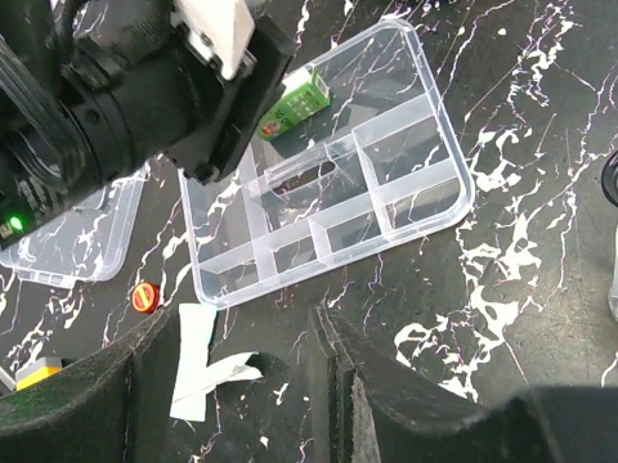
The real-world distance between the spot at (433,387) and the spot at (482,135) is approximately twenty-eight centimetres.
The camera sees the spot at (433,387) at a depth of nine centimetres.
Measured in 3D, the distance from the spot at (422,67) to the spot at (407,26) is four centimetres.
